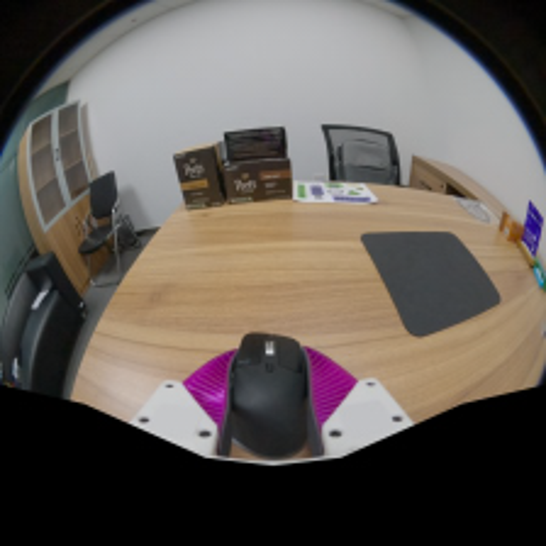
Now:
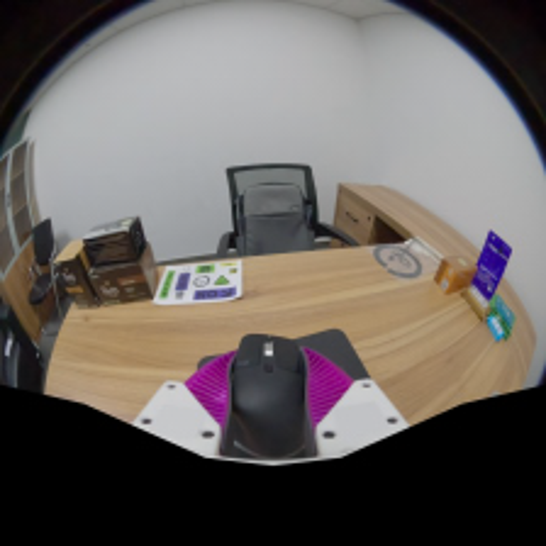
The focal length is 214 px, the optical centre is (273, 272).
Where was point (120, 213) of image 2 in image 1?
hidden
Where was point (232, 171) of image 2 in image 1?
[327, 128]
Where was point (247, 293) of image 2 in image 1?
[380, 201]
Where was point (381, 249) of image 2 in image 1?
[461, 200]
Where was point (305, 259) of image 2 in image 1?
[412, 192]
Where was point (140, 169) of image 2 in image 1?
[220, 127]
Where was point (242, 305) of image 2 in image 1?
[379, 208]
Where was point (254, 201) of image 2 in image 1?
[351, 152]
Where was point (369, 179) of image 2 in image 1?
[434, 157]
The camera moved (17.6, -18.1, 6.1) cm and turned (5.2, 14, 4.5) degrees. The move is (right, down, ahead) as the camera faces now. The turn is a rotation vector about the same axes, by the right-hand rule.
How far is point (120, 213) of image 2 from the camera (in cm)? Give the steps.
Match in image 1: hidden, so can't triangulate
Depth ~ 134.5 cm
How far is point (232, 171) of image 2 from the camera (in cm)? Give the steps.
Match in image 1: (327, 128)
Lens distortion: too large to triangulate
Depth ~ 88.3 cm
